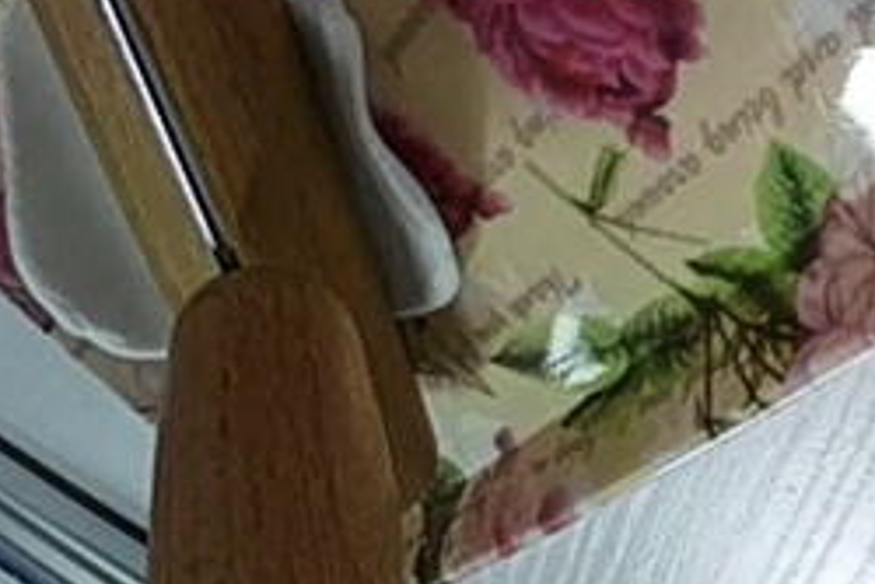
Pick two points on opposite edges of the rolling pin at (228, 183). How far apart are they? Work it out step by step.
Physical span ≈ 2.6 cm
Opposite edges: (131, 224), (332, 141)
Span in pixels = √((332 - 131)² + (224 - 141)²) = 217 px
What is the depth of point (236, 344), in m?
0.117
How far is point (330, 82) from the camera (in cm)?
14.9
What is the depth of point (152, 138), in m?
0.132
